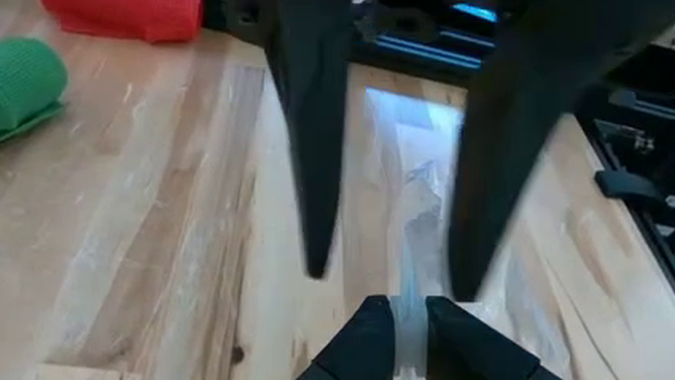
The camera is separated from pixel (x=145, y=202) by 0.28 m.
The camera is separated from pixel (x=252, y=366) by 0.23 m.
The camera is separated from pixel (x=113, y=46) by 0.38 m.
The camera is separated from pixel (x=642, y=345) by 0.29 m.
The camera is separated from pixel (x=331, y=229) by 0.11 m.
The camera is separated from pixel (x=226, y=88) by 0.38 m.
